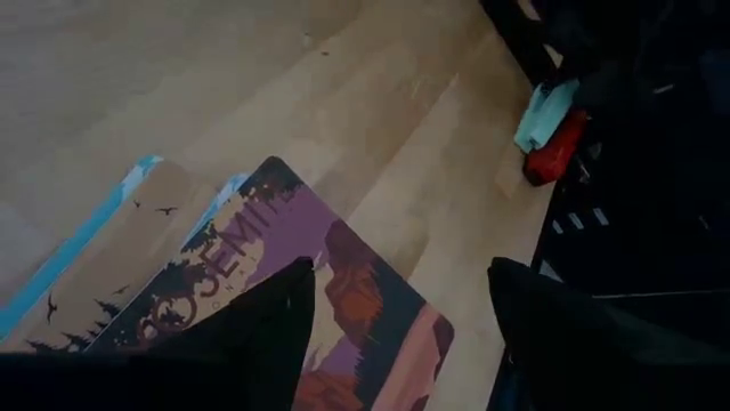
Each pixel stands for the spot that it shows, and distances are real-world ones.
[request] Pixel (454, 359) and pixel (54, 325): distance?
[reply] around 32.0 cm
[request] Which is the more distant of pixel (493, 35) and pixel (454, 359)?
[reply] pixel (493, 35)
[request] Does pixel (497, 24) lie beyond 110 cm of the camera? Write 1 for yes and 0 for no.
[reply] 0
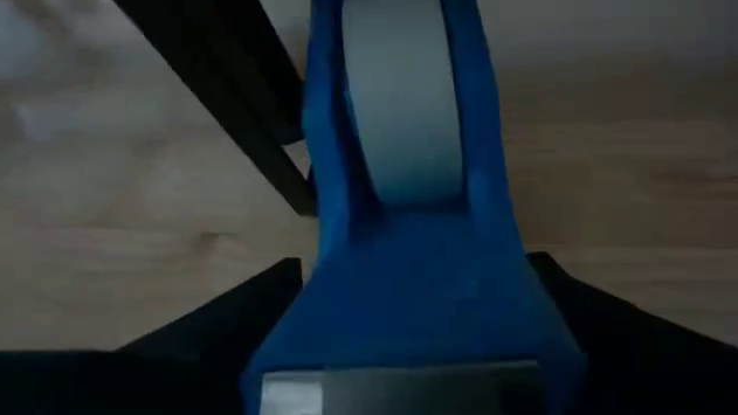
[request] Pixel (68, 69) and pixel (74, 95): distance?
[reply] around 2.4 cm
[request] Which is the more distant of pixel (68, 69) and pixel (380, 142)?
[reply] pixel (68, 69)
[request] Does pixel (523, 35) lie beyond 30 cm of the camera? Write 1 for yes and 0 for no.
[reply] 0
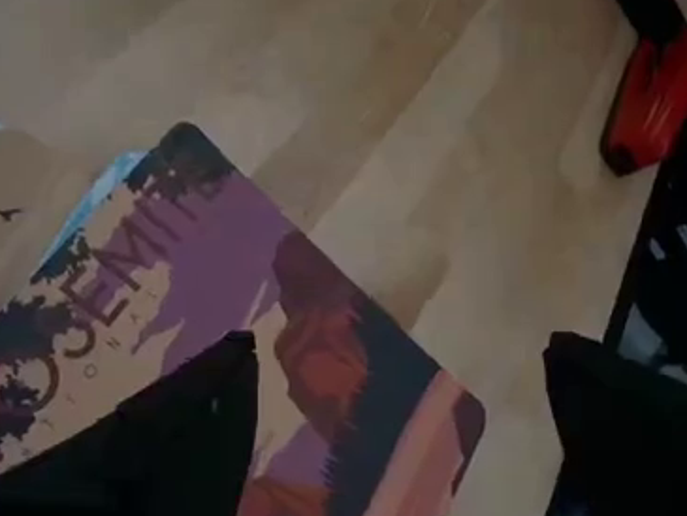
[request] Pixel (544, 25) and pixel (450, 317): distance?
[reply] around 28.6 cm
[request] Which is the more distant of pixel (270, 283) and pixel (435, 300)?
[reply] pixel (435, 300)
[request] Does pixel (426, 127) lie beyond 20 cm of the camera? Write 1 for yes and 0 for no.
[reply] 1
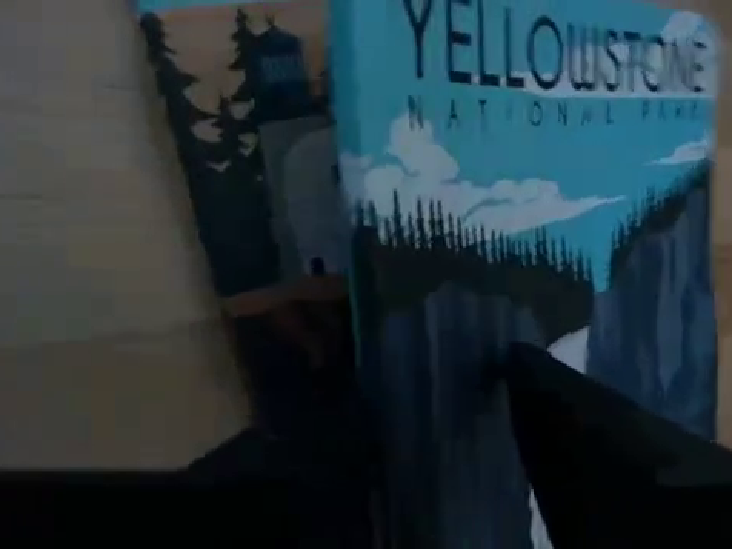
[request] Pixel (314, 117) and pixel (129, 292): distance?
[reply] around 5.2 cm
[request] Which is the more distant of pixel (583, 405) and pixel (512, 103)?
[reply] pixel (512, 103)
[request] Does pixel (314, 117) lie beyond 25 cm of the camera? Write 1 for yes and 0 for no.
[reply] 0
